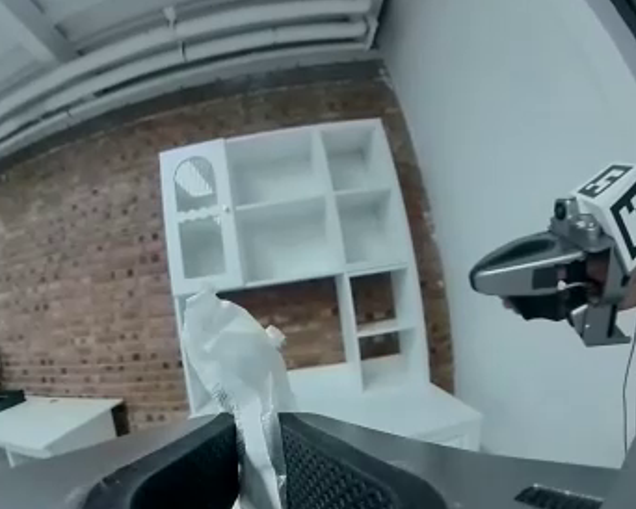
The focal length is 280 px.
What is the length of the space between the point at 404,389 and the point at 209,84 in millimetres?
1919

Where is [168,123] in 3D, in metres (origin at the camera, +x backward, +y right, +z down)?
(-1.433, -0.842, -0.801)

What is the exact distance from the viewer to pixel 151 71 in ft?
4.008

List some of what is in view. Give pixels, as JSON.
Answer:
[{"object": "paper", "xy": [235, 359]}]

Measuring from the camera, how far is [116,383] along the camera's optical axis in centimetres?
119.0

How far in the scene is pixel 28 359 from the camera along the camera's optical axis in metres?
1.096

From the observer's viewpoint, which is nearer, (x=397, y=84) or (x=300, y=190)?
(x=300, y=190)

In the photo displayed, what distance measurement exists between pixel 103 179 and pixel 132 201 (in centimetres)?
27.4

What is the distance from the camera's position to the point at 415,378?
1169 mm

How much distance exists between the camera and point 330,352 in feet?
4.569

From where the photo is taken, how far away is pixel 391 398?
101.7 cm

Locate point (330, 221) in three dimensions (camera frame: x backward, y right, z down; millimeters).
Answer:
(-1190, 52, -135)

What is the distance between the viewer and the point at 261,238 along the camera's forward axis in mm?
1339

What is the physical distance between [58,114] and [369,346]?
226.8 centimetres

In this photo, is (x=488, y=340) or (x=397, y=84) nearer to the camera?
(x=488, y=340)

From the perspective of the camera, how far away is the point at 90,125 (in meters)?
1.367

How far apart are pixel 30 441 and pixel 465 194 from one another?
6.887 ft
